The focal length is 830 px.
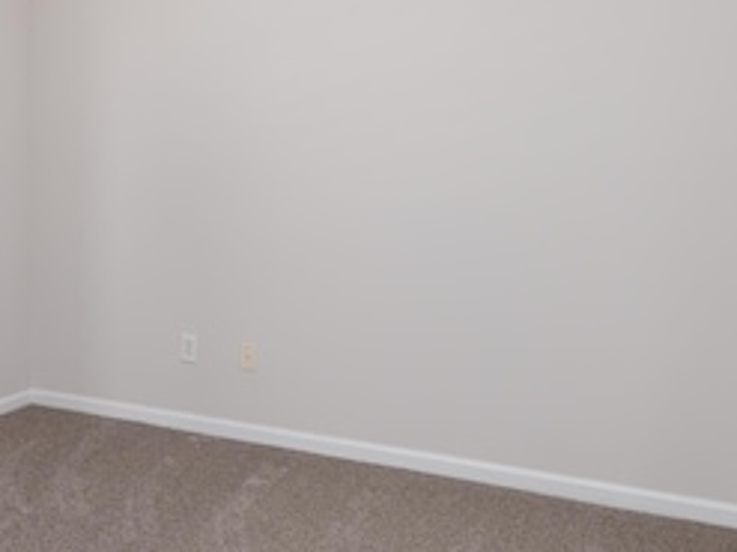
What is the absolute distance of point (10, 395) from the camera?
12.0 ft

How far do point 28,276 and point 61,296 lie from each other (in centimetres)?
21

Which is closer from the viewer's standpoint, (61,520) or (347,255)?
(61,520)

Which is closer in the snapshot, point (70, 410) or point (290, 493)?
point (290, 493)

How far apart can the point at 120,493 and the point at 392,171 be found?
1531 millimetres

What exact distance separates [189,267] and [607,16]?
1.82m

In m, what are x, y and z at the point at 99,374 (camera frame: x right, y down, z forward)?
(-1.24, 0.46, 3.69)

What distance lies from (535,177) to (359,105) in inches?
26.7

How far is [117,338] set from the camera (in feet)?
12.0

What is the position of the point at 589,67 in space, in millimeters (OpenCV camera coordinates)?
(696, -713, 3014)

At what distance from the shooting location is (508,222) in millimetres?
3133

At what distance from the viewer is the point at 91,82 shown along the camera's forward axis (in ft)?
11.7

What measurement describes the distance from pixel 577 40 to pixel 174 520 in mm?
2078

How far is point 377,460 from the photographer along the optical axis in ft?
11.0

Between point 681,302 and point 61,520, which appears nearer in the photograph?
point 61,520

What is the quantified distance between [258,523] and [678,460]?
4.50 feet

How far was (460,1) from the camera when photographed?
3.09 metres

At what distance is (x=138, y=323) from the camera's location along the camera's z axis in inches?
142

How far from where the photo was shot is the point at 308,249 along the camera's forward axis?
3354 millimetres

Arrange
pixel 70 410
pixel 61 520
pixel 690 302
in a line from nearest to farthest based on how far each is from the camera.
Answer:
pixel 61 520 → pixel 690 302 → pixel 70 410

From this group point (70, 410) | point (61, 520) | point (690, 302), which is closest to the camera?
point (61, 520)

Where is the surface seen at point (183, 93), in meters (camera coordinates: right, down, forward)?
(-0.80, -0.78, 3.44)

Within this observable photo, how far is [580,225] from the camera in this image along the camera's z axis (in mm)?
3081
